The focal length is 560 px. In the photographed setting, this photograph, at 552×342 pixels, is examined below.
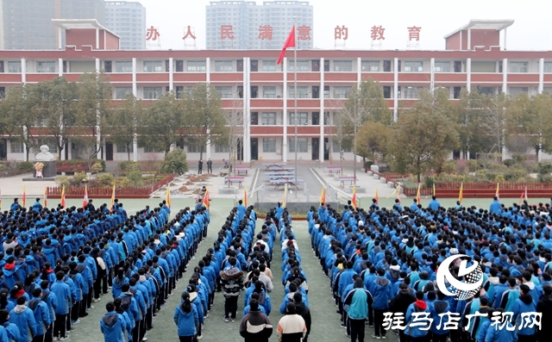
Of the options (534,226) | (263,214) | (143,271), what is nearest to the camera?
(143,271)

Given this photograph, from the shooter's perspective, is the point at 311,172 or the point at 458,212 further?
the point at 311,172

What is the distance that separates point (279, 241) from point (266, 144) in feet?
120

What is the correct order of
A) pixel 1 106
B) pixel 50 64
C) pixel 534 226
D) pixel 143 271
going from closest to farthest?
pixel 143 271, pixel 534 226, pixel 1 106, pixel 50 64

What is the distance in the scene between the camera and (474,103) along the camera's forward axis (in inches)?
1738

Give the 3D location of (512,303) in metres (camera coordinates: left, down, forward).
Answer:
(-3.62, 2.03, 8.60)

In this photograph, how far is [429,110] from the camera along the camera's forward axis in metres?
29.9

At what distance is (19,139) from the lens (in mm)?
42781

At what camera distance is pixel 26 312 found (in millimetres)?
8406

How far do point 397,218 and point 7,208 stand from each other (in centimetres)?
1813

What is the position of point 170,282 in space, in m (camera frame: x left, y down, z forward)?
(2.33, 2.46, 12.41)

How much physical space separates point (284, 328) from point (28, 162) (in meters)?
38.3

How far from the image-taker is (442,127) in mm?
27906

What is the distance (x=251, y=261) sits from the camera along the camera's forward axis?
37.0ft

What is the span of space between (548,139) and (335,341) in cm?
3497

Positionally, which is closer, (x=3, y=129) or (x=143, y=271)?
(x=143, y=271)

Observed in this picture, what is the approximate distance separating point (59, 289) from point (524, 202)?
14515 mm

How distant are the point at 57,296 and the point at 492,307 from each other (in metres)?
7.14

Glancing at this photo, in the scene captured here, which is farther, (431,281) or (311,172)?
(311,172)

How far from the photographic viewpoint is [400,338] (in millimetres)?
9453

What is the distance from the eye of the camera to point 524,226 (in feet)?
47.7

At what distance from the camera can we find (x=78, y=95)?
42281 mm

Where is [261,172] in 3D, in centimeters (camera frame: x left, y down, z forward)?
(108, 13, 4253)
